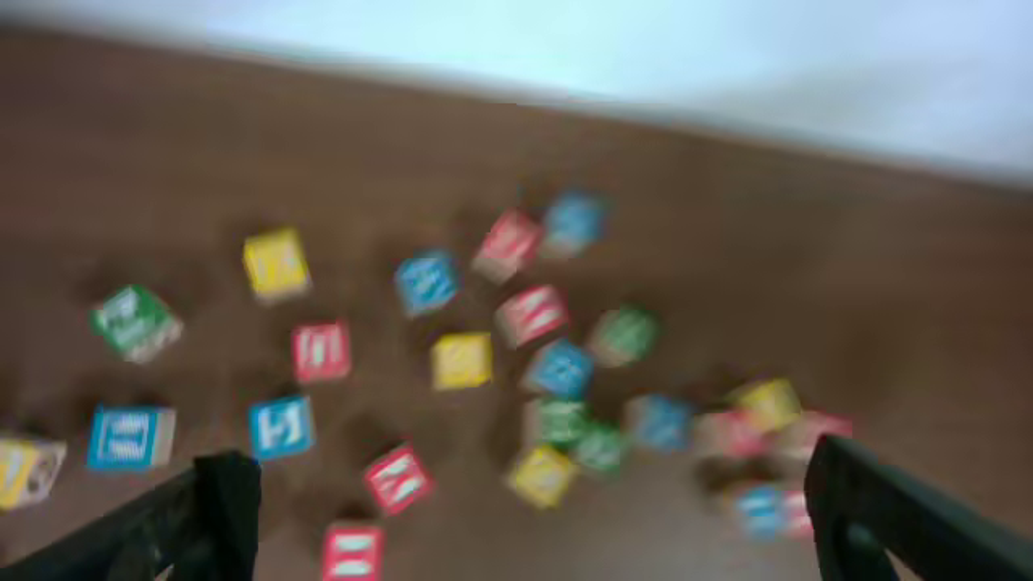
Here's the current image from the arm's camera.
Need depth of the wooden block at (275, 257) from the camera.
33.1 cm
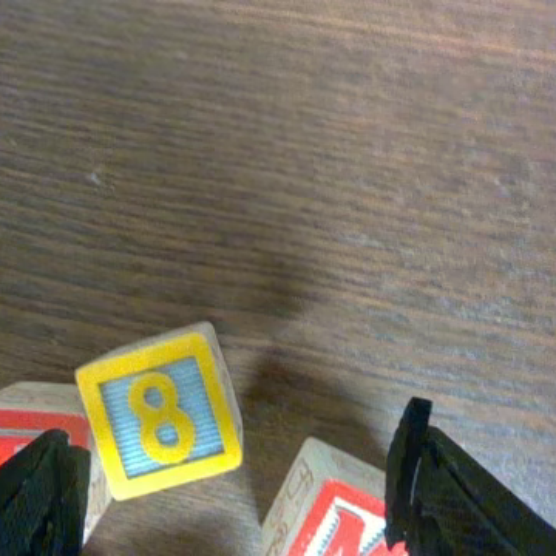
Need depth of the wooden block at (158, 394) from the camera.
10.8 cm
